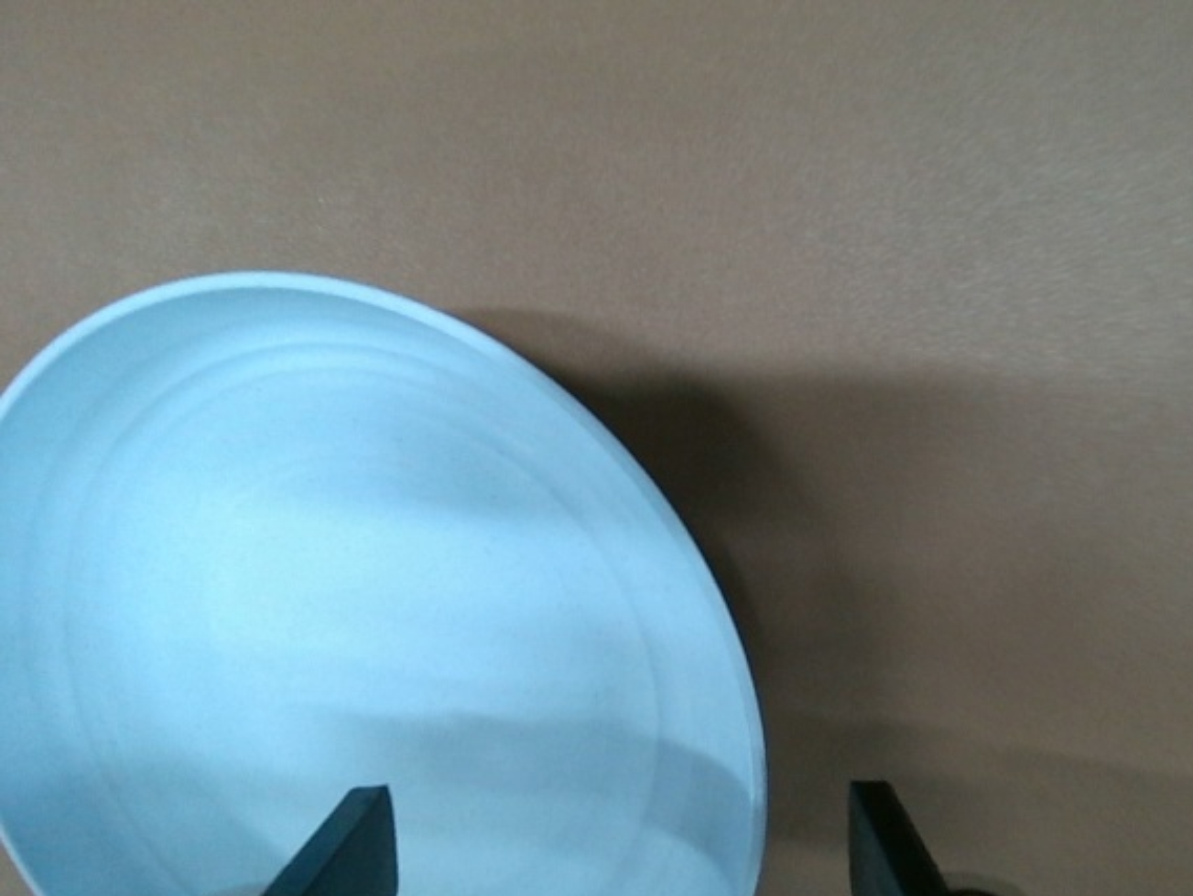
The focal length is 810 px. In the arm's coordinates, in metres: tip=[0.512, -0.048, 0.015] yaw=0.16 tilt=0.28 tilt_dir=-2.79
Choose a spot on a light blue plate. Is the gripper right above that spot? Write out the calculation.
Light blue plate: pixel (323, 550)
Going straight down, the gripper lands at: (649, 760)
Gap right in the picture ≈ -0.081 m
Gap up in the picture ≈ 0.044 m
Picture right, in the arm's axes = (cos(yaw), sin(yaw)) = (cos(0.16), sin(0.16)) = (0.987, 0.159)
Picture up, in the arm's axes = (-sin(yaw), cos(yaw)) = (-0.159, 0.987)
Move = gap right × picture right + gap up × picture up = -0.081 × (0.987, 0.159) + 0.044 × (-0.159, 0.987) = (-0.087, 0.031) m
New position = tip + move = (0.512, -0.048) + (-0.087, 0.031) = (0.425, -0.017) m
Distance to move = √((-0.087)² + 0.031²) = 0.092 m
Lined up (within 0.02 m)? 0.092 ≥ 0.02, so no
